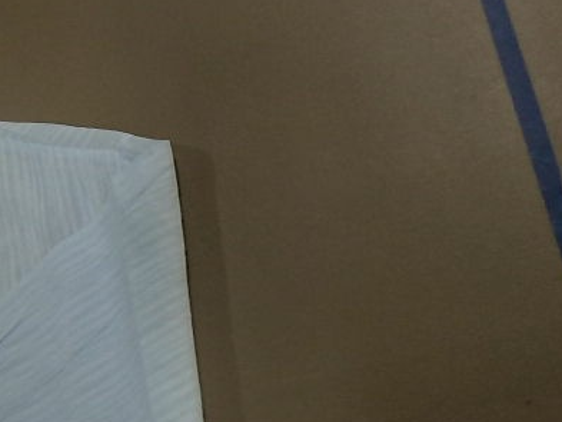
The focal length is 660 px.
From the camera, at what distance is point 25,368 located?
33.0cm

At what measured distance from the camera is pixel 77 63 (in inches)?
14.53

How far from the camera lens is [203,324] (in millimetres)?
308

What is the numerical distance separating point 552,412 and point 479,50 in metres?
0.160

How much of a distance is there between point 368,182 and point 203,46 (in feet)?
0.386

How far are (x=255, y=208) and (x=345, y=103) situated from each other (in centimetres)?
6.6

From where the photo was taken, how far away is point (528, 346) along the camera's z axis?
262 millimetres

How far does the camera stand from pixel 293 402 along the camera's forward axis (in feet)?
0.937

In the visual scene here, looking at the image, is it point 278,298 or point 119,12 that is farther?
point 119,12

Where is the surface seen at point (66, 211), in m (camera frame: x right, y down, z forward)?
(-0.110, 0.000, 0.346)

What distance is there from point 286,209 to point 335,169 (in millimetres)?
29

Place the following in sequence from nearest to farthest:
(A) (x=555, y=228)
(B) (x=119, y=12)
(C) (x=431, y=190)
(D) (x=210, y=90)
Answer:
(A) (x=555, y=228)
(C) (x=431, y=190)
(D) (x=210, y=90)
(B) (x=119, y=12)

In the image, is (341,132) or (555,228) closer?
(555,228)

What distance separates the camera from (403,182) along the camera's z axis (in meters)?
0.295

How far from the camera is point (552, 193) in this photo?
27.4 cm

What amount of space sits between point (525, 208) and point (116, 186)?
19.6 cm

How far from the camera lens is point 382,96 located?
309mm

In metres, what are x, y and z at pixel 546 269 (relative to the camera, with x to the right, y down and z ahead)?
(0.110, 0.024, 0.267)

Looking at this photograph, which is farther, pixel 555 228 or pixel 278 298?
pixel 278 298

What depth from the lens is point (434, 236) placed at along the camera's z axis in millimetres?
285

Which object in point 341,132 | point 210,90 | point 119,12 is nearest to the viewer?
point 341,132

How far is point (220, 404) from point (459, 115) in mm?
168

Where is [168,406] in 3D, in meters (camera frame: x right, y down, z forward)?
(-0.050, 0.087, 0.297)
